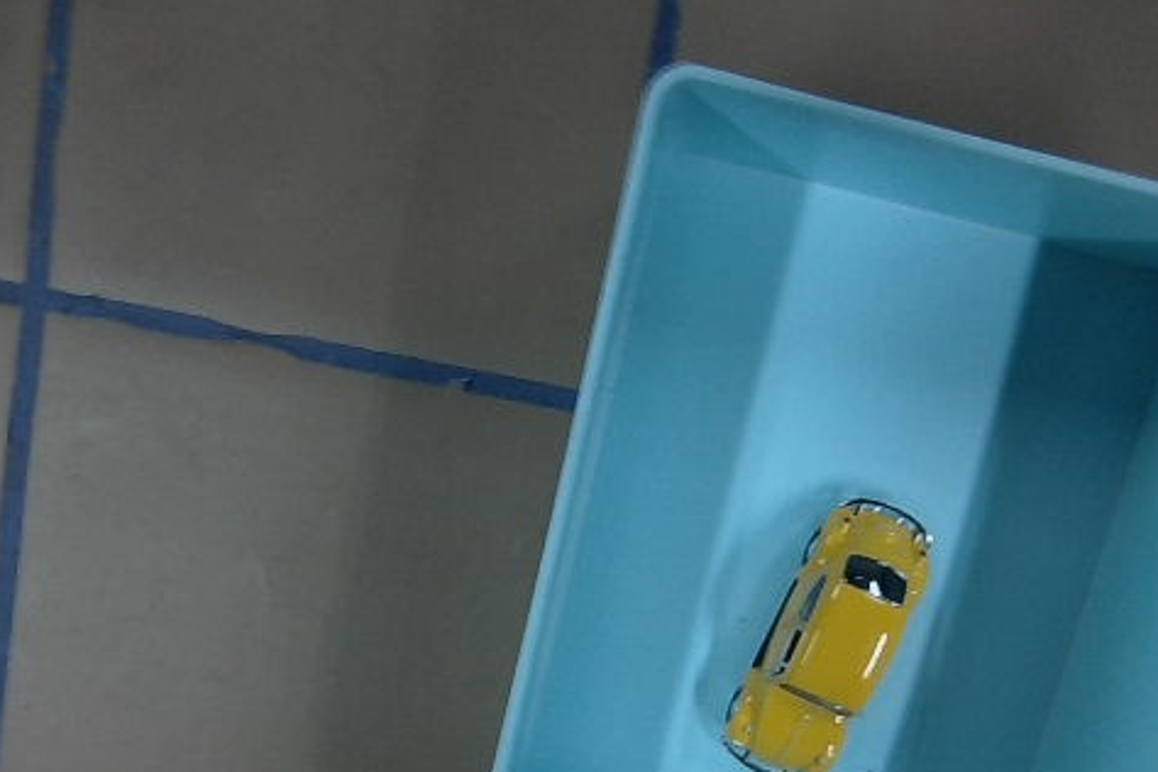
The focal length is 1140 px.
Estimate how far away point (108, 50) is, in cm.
45.4
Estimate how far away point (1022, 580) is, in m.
0.485
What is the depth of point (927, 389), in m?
0.470
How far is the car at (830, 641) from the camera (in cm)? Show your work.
Actual span ≈ 4.8 cm
Endpoints: (778, 616), (888, 669)
Span in the image = √((888 − 778)² + (669 − 616)²) = 122 px
Depth = focal length × actual span ÷ span in the image = 1140 × 4.8 ÷ 122 = 44.9 cm
